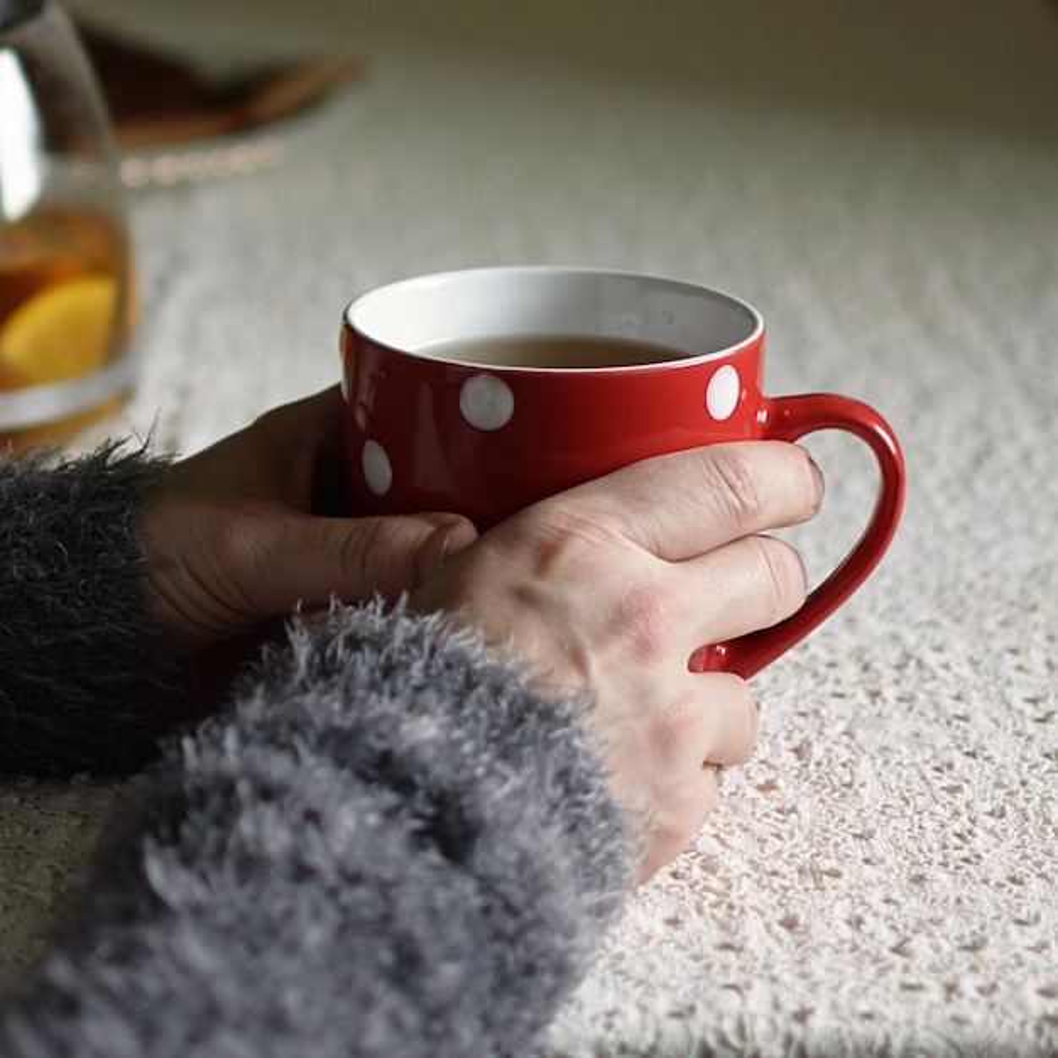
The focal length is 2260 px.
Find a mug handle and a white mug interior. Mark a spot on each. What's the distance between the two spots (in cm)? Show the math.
Mug handle: pixel (856, 560), depth ≈ 51.3 cm
White mug interior: pixel (551, 311), depth ≈ 54.9 cm
Gap in the image plane ≈ 9.1 cm
Depth gap = 54.9 - 51.3 = 3.6 cm
Straight-line distance = √(gap in the image plane² + depth gap²) = √(9.1² + 3.6²) = 9.8 cm
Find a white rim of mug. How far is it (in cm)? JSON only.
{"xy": [556, 272], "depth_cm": 54.8}
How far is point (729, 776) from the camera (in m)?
0.531
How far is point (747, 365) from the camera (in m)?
0.498
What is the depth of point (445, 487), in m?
0.494
